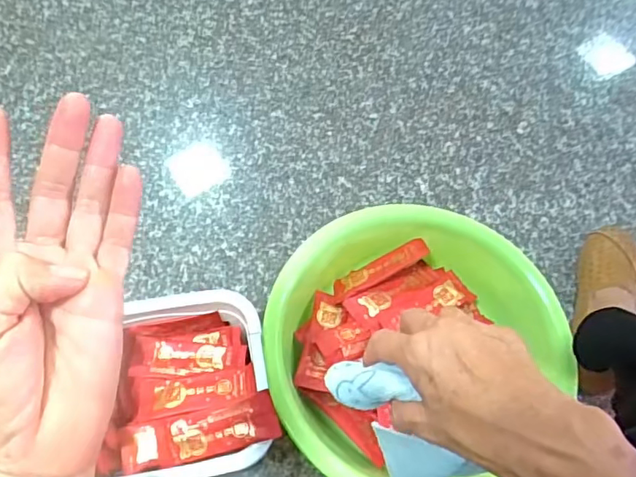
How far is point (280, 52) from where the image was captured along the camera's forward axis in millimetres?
846

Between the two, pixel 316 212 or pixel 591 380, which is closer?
pixel 591 380

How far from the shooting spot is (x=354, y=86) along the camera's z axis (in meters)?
0.83

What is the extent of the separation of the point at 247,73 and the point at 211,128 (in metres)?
0.12

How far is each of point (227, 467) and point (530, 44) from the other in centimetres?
77.7

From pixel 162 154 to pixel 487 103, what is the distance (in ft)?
1.66

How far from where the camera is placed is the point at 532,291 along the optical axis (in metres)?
0.60

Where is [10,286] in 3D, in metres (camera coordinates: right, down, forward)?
(-0.126, 0.019, 0.203)

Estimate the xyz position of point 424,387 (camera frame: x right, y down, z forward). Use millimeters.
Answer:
(60, 85, 301)

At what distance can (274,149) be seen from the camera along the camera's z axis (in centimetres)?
78.0

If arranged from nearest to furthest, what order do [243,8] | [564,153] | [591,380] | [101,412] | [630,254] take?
[101,412], [591,380], [630,254], [564,153], [243,8]

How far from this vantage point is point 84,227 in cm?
23.8

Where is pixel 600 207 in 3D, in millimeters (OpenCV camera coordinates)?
(394, -44, 757)

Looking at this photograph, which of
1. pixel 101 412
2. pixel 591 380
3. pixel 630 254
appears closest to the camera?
pixel 101 412

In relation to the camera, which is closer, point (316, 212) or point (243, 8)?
point (316, 212)

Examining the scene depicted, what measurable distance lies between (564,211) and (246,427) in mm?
531

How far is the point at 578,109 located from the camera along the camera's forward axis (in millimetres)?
813

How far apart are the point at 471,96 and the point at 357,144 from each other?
0.20 metres

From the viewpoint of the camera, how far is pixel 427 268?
693 millimetres

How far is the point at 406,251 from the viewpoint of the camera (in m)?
0.66

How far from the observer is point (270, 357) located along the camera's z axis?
57.0 cm

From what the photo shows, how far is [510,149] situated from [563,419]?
23.62 inches
